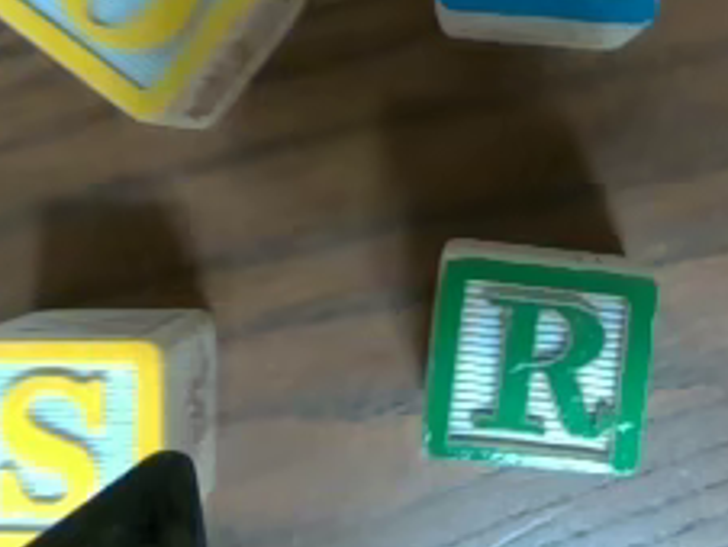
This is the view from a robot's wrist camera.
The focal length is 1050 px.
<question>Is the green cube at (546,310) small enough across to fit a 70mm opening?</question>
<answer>yes</answer>
